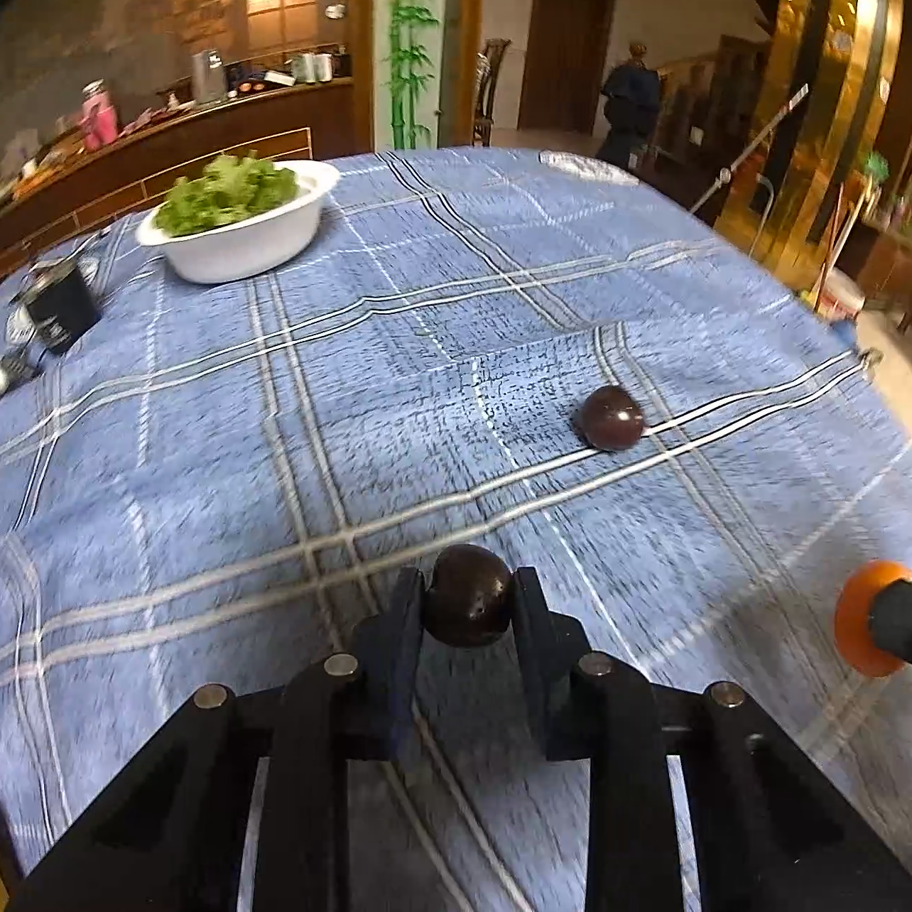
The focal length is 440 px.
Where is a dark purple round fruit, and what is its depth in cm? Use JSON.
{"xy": [469, 605], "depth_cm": 10.9}
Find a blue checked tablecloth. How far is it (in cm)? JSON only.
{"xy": [399, 359], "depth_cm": 20.3}
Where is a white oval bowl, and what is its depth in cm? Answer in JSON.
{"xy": [243, 237], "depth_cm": 21.2}
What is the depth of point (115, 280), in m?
0.251
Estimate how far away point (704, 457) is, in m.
0.182
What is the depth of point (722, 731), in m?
0.054
